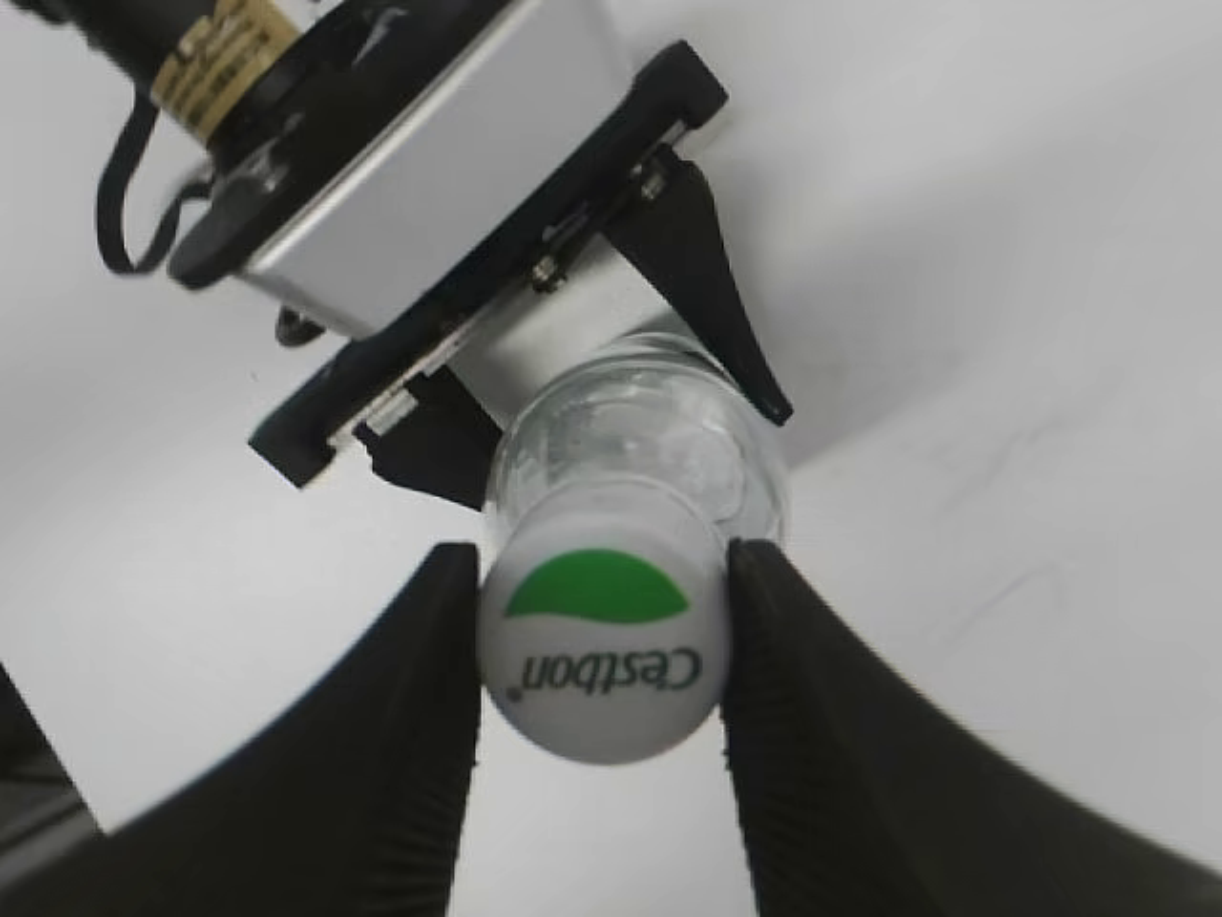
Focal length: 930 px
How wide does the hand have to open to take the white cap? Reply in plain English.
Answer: 1.1 inches, roughly.
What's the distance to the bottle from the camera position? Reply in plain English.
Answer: I'd estimate 6.0 inches.
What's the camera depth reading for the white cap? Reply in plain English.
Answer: 4.1 inches, roughly.
